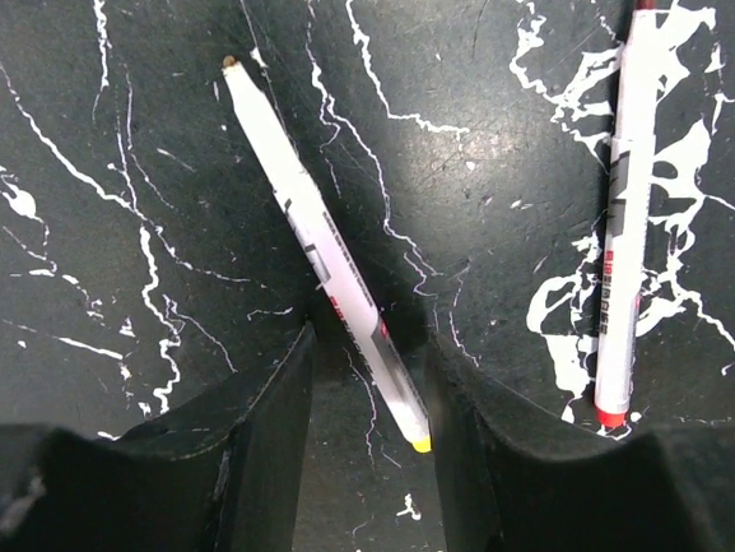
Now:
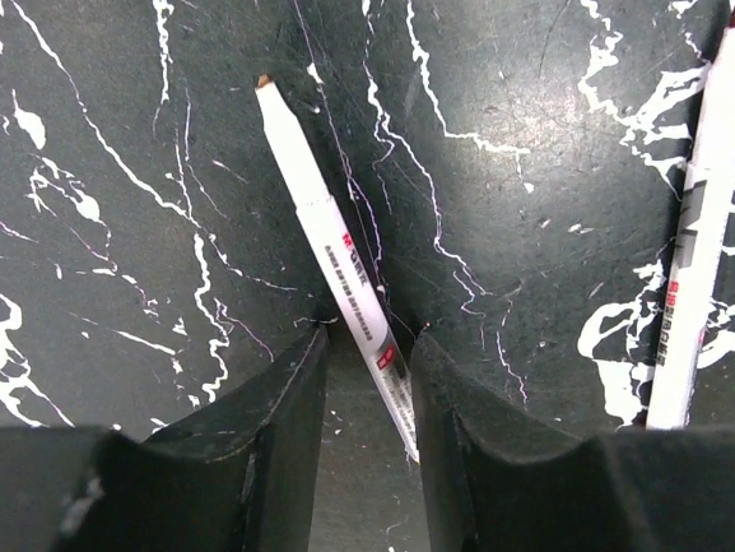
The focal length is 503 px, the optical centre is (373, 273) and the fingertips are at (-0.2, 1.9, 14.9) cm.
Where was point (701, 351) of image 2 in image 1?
[638, 319]
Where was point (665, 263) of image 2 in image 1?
[600, 235]
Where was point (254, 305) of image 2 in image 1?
[205, 299]
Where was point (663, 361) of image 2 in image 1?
[605, 330]
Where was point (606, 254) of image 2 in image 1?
[546, 229]
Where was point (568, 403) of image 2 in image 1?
[522, 380]
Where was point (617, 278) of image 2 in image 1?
[557, 252]
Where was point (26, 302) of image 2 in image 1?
out of view
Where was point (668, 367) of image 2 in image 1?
[610, 337]
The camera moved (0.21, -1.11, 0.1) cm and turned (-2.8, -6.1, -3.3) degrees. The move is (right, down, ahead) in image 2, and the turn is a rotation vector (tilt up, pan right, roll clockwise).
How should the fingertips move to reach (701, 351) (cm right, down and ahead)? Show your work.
In image 1: (638, 319)
Lens distortion: small
Corrected for the turn = (638, 319) rotated by (2.8, 6.1, 3.3) degrees = (707, 314)
Disparity in y = 314 − 351 = -37 px
Pixels from centre = 314 − 273 = 41 px
Depth = (focal length × move down − pixels from centre × move ahead) / disparity = (503 × (-1.11) − 41 × 0.1) / (-37) = (-558.33 − 4.1) / (-37) = -562.43 / (-37) = 15.2 cm
Right of the camera ≈ 10.1 cm
Down from the camera ≈ 2.4 cm
From the fingertips = (right, down, depth) − fingertips = (10.1, 2.4, 15.2) − (-0.2, 1.9, 14.9) = (10.3, 0.5, 0.3) cm
If I closed now, would that point be between the fingertips? no
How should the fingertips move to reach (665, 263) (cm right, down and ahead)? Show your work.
In image 1: (600, 235)
Lens distortion: small
Corrected for the turn = (600, 235) rotated by (2.8, 6.1, 3.3) degrees = (672, 223)
Disparity in y = 223 − 263 = -40 px
Pixels from centre = 223 − 273 = -50 px
Depth = (focal length × move down − pixels from centre × move ahead) / disparity = (503 × (-1.11) − (-50) × 0.1) / (-40) = (-558.33 − (-5)) / (-40) = -553.33 / (-40) = 13.8 cm
Right of the camera = (x − centre x) × depth / focal length = (665 − 373) × 13.8 / 503 = 8.0 cm
Down from the camera = (y − centre y) × depth / focal length = (263 − 273) × 13.8 / 503 = -0.3 cm
From the fingertips = (right, down, depth) − fingertips = (8.0, -0.3, 13.8) − (-0.2, 1.9, 14.9) = (8.2, -2.2, -1.1) cm
If I closed now, would that point be between the fingertips? no
